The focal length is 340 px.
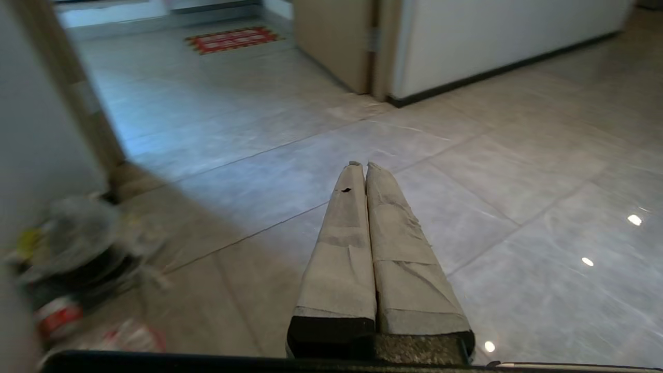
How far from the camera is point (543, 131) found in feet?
4.765

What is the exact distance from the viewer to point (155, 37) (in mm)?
2369

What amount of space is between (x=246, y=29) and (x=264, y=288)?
2269mm

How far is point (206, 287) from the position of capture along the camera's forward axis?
856 mm

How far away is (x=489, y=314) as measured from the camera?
81.1 cm

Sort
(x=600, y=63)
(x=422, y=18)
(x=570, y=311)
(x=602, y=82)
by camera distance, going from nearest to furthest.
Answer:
(x=570, y=311), (x=422, y=18), (x=602, y=82), (x=600, y=63)

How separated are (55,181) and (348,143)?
0.965m

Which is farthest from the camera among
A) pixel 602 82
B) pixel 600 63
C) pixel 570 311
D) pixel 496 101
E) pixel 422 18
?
pixel 600 63

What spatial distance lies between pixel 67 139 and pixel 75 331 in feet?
1.693

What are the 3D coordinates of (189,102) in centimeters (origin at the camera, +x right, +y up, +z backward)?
(-68.9, 43.0, -161.9)

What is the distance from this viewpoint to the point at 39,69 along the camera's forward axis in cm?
82.6

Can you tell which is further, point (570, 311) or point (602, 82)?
point (602, 82)

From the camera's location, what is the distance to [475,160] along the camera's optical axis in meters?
1.281

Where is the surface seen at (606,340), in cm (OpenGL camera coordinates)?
(63.4, -34.2, -76.8)

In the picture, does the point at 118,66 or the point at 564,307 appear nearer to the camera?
the point at 564,307

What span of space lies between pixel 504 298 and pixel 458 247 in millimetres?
180

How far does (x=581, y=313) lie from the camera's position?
0.816 meters

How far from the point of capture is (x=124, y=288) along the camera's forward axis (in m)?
0.841

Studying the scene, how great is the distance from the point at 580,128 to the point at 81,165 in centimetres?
191.5

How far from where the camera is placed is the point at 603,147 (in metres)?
1.370

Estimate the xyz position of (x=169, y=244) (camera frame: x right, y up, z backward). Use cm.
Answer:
(-46.6, -15.2, -95.9)

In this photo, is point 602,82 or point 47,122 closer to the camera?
point 47,122

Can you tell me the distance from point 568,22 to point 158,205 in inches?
96.49
